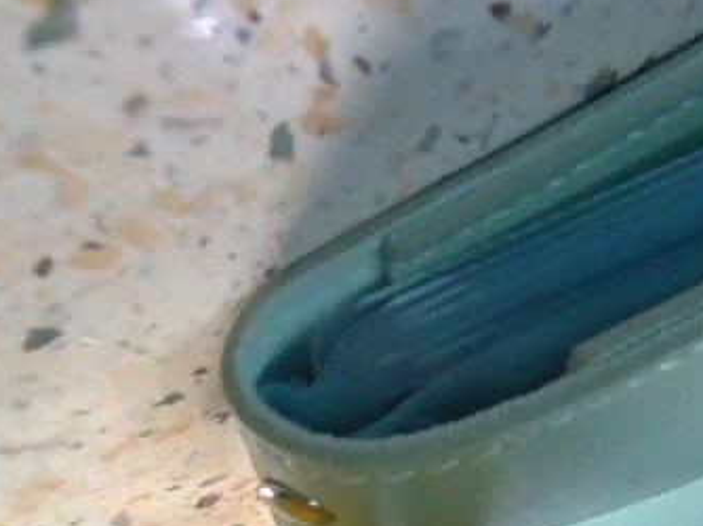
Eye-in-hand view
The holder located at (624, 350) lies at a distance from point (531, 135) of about 0.02 m.
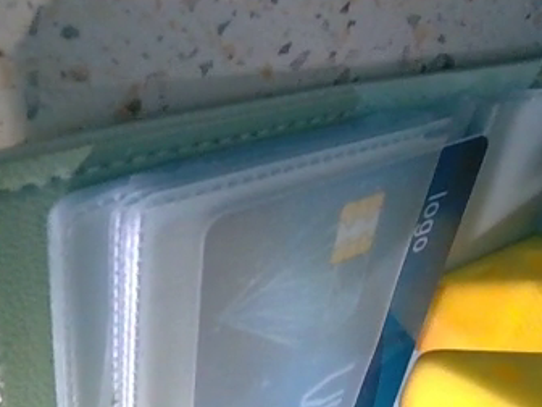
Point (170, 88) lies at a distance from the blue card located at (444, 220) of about 0.06 m.
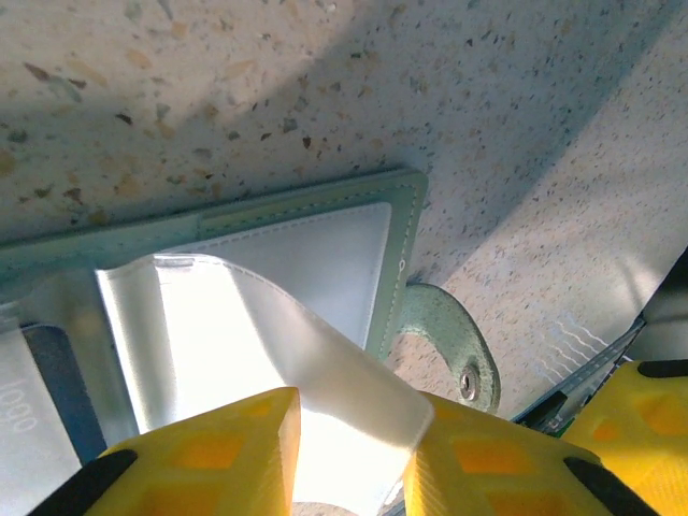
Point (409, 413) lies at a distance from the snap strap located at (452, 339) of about 0.05 m.
